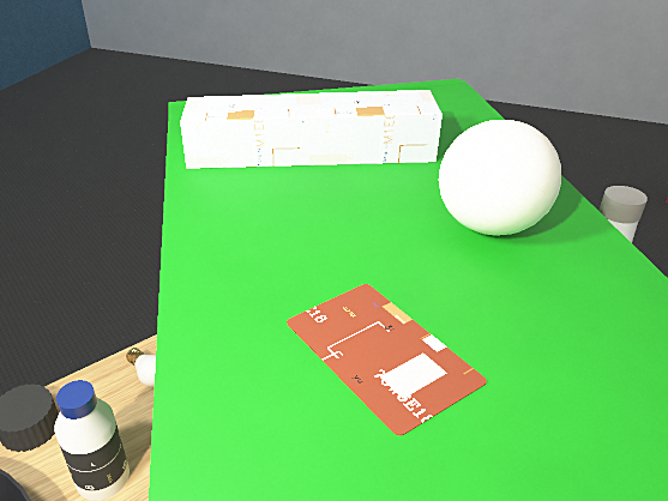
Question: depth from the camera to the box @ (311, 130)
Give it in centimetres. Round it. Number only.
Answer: 43

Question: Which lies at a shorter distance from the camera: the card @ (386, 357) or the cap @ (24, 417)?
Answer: card

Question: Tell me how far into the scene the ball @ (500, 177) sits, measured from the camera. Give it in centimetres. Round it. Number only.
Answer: 34

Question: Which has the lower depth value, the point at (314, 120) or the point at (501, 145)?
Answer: point at (501, 145)

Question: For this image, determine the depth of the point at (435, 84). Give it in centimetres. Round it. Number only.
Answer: 58

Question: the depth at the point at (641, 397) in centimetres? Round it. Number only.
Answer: 28

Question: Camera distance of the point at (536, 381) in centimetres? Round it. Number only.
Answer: 29

